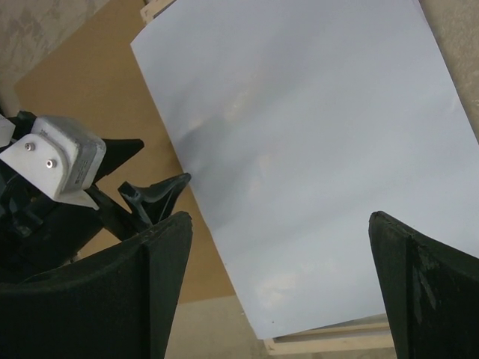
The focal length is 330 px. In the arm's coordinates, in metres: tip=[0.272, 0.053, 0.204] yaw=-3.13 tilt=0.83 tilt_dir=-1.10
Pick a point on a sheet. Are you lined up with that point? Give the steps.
Sheet: at (302, 91)
Spot straight below the gripper: (367, 169)
Offset right in the picture ≈ -0.067 m
Offset up in the picture ≈ 0.077 m
Picture right, in the arm's axes = (cos(yaw), sin(yaw)) = (cos(-3.13), sin(-3.13)) = (-1.000, -0.012)
Picture up, in the arm's axes = (-sin(yaw), cos(yaw)) = (0.012, -1.000)
Move = offset right × picture right + offset up × picture up = -0.067 × (-1.000, -0.012) + 0.077 × (0.012, -1.000) = (0.068, -0.076) m
New position = tip + move = (0.272, 0.053) + (0.068, -0.076) = (0.340, -0.023) m
Length of the move = √(0.068² + (-0.076)²) = 0.102 m
Lined up (within 0.02 m)? 0.102 ≥ 0.02, so no
